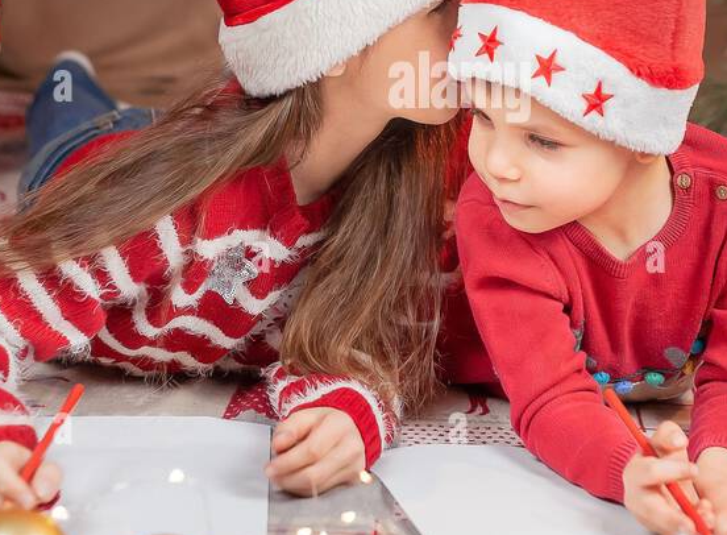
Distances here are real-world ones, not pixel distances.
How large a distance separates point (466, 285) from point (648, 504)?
292 millimetres

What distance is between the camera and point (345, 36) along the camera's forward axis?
1418 millimetres

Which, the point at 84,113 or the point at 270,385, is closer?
the point at 270,385

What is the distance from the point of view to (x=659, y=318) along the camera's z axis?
149cm

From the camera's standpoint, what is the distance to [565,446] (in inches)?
54.5

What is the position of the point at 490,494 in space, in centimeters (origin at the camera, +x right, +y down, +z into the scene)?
(11, 20, 141)

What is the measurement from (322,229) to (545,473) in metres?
0.34

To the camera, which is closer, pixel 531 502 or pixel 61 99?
pixel 531 502

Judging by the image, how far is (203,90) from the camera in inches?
63.7

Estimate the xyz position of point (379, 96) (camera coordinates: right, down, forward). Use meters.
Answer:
(0.02, -0.16, 1.47)

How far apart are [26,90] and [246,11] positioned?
173cm

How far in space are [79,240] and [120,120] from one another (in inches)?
21.3

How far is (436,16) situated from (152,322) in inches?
17.2

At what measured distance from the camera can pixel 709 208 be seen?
1.44 meters

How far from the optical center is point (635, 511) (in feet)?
4.23

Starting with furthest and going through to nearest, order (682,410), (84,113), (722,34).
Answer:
1. (722,34)
2. (84,113)
3. (682,410)

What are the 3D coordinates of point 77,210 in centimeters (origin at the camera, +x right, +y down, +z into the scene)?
(-28, -6, 155)

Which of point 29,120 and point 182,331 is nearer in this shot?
point 182,331

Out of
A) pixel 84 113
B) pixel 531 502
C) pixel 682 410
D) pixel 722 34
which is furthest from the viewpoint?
pixel 722 34

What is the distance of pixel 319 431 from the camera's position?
4.62 feet

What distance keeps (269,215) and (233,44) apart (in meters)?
0.18

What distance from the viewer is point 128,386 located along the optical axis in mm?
1709

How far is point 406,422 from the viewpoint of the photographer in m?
1.60
